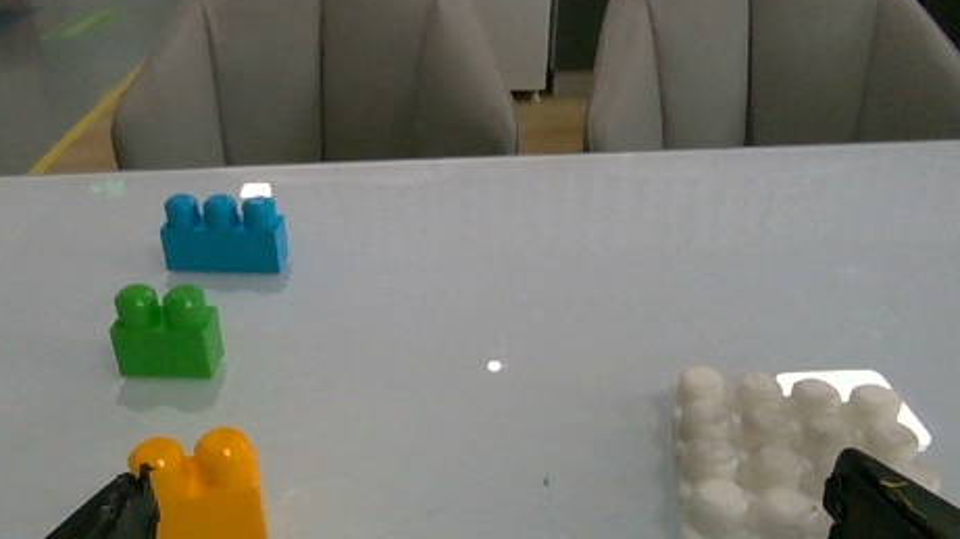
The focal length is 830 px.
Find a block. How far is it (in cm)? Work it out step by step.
Position in the image: (215, 240)
Endpoints: (161, 232), (286, 235)
Apparent span = sqrt((286 - 161)^2 + (235 - 232)^2) = 125 px
Actual span ≈ 10.1 cm
Depth = focal length * actual span / apparent span = 830 * 10.1 / 125 = 67.1 cm
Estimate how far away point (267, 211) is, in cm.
65.6
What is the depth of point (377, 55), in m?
1.038
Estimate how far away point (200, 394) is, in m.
0.540
